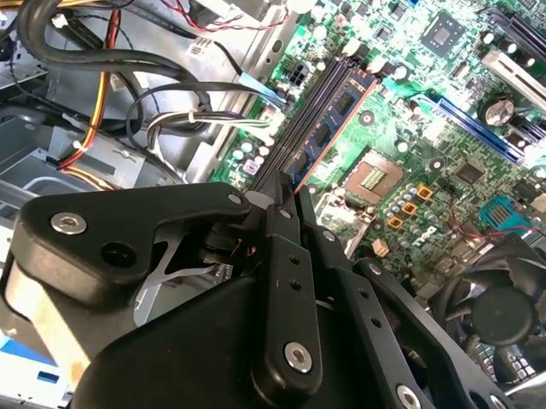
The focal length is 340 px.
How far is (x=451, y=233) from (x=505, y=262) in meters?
0.066

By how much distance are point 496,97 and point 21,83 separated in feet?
1.087

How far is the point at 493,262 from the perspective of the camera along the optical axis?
0.854ft

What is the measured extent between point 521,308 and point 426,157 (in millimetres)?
127

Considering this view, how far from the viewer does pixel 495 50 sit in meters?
0.227

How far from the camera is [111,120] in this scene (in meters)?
0.259

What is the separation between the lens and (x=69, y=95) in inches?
10.17

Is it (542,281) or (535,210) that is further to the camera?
(535,210)

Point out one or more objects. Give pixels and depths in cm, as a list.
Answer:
- ram (334, 115): 25.3 cm

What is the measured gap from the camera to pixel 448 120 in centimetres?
25.8

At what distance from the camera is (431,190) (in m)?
0.285

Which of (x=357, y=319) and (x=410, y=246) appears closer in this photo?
(x=357, y=319)

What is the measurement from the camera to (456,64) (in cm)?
23.7

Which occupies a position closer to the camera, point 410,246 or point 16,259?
point 16,259

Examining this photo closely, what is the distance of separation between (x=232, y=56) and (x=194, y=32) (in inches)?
1.19

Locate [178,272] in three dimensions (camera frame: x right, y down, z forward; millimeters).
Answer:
(-28, 20, 100)

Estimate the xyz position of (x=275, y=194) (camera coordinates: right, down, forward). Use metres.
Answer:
(0.002, -0.004, 0.140)

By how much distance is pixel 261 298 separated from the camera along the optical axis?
77mm
